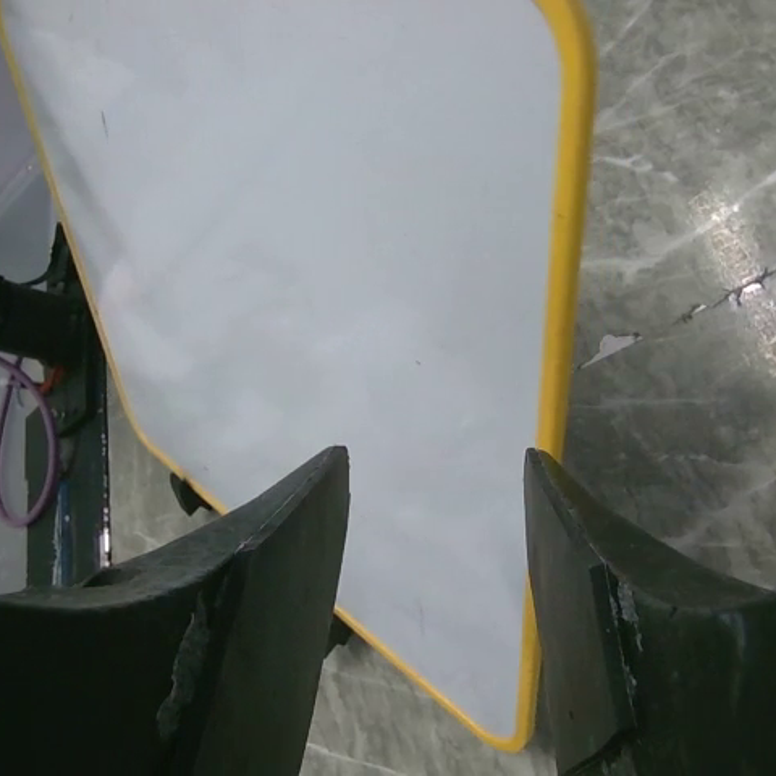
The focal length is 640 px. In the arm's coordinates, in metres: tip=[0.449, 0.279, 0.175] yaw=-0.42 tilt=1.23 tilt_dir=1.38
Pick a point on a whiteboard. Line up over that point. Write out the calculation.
Whiteboard: pixel (306, 189)
Where the gripper would land: (516, 483)
Error right in the image ≈ -0.052 m
Error up in the image ≈ 0.092 m
Image right, in the arm's axes = (cos(yaw), sin(yaw)) = (cos(-0.42), sin(-0.42)) = (0.913, -0.408)
Image up, in the arm's axes = (-sin(yaw), cos(yaw)) = (0.408, 0.913)
Move = error right × image right + error up × image up = -0.052 × (0.913, -0.408) + 0.092 × (0.408, 0.913) = (-0.010, 0.105) m
Target = tip + move = (0.449, 0.279) + (-0.010, 0.105) = (0.439, 0.384) m
Length of the move = √((-0.010)² + 0.105²) = 0.105 m
Already lined up (within 0.02 m)? 0.105 ≥ 0.02, so no
